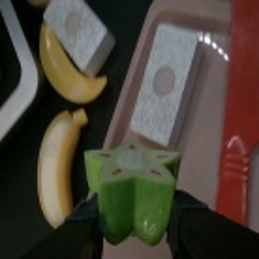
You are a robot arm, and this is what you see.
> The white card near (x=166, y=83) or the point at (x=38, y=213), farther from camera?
Probably the point at (x=38, y=213).
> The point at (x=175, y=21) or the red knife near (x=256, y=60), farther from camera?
Probably the point at (x=175, y=21).
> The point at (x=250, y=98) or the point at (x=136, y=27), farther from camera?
Probably the point at (x=136, y=27).
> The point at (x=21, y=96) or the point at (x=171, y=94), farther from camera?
Probably the point at (x=21, y=96).
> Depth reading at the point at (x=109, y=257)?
The camera is 0.269 metres from the point at (x=109, y=257).
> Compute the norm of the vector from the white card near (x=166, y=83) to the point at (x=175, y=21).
Just about 0.049 metres.
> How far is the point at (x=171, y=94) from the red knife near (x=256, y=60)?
0.064 metres or so.
